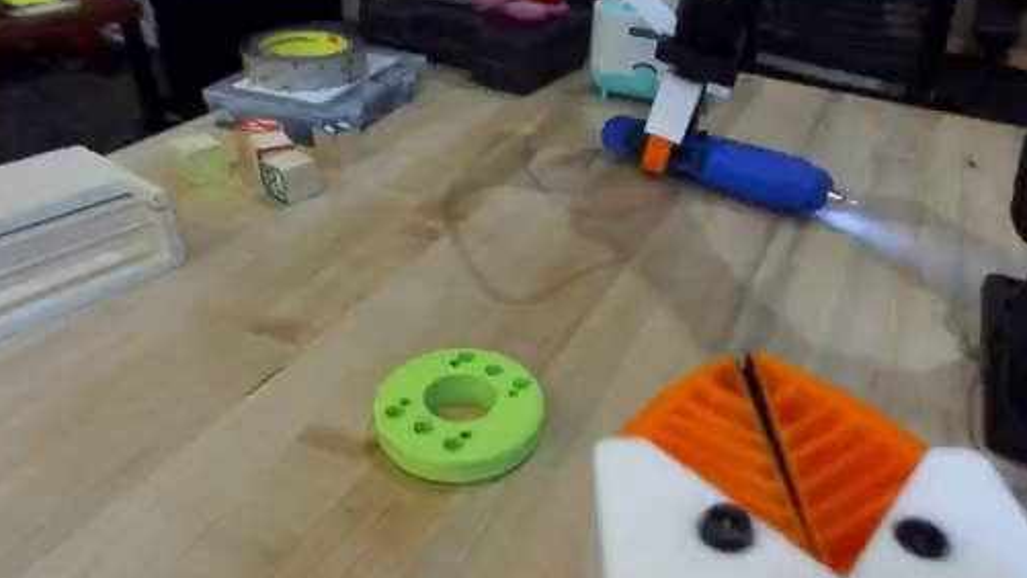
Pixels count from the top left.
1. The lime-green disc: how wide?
The lime-green disc measures 3.4 inches across.
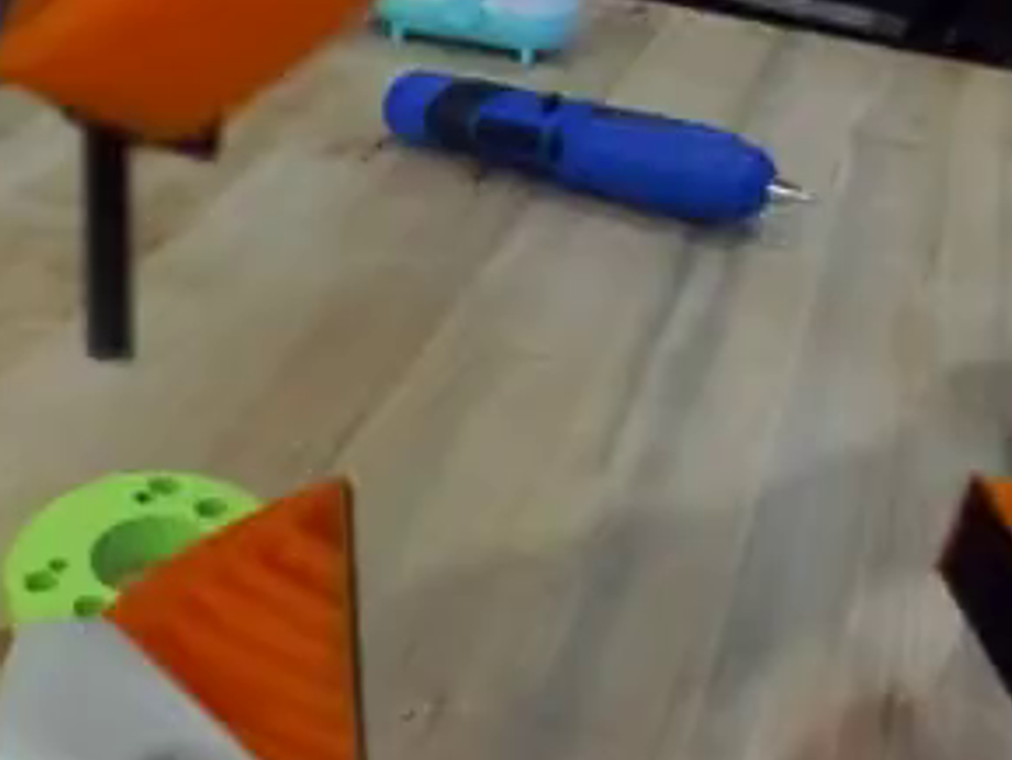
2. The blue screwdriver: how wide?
The blue screwdriver measures 1.7 inches across.
